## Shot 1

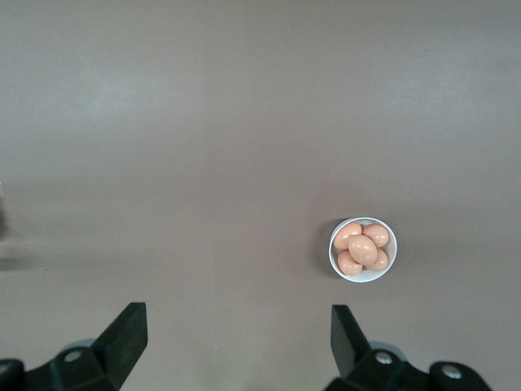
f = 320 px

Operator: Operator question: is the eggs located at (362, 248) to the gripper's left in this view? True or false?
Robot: False
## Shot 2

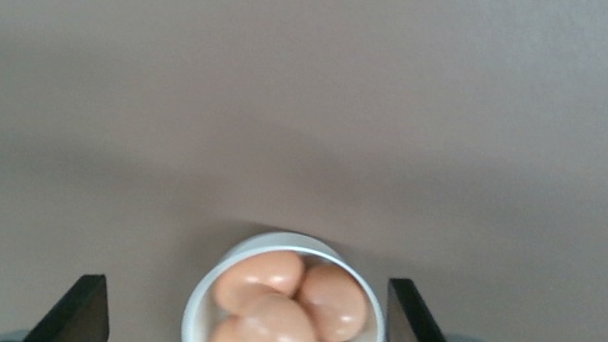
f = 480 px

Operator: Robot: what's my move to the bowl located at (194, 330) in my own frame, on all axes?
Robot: 4.3 centimetres left, then 8.7 centimetres down, then 11.9 centimetres forward
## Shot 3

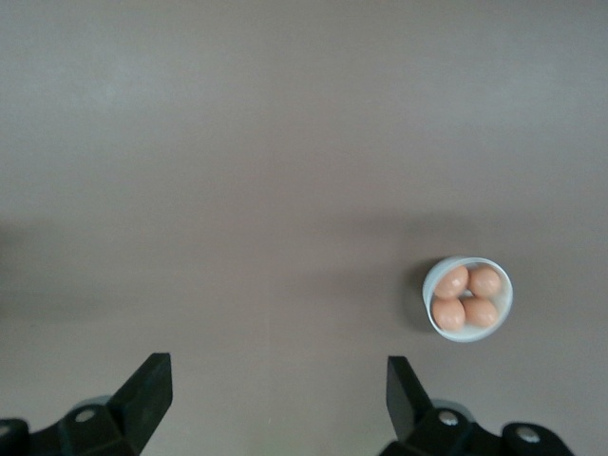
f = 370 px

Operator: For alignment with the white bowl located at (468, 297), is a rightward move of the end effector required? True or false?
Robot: True
